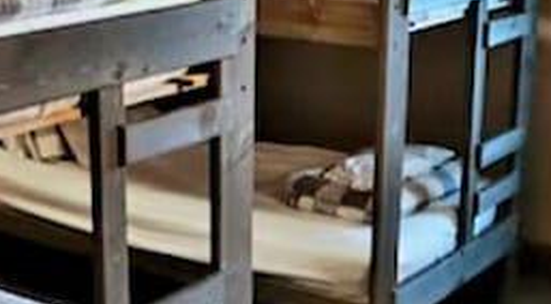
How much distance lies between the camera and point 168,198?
2970mm

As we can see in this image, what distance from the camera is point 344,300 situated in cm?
265

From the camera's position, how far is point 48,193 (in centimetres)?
301

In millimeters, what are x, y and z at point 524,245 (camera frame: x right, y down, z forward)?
(748, 281, 3481)

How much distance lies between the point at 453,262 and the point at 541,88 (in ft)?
2.38

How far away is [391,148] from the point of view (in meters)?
2.54

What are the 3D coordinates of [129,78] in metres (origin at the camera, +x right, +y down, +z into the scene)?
(-0.22, -0.11, 1.73)

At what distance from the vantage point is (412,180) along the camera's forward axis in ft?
9.56

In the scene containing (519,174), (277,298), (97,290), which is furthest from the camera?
(519,174)

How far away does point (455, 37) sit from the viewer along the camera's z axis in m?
3.38

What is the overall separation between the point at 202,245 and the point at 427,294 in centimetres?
56

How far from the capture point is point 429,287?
9.23 ft

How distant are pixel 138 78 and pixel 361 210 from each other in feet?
3.92

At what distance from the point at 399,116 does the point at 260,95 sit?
4.03 ft

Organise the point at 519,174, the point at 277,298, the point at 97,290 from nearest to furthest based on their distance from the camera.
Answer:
the point at 97,290, the point at 277,298, the point at 519,174

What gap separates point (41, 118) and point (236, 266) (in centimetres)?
54

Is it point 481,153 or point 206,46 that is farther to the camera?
point 481,153

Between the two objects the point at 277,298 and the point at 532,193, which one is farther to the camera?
the point at 532,193

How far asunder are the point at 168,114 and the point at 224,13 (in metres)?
0.20

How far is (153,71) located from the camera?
5.85 feet

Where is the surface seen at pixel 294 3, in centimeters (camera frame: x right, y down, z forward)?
(4, -35, 266)

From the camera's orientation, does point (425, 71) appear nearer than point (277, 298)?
No

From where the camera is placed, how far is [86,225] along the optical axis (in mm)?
2932
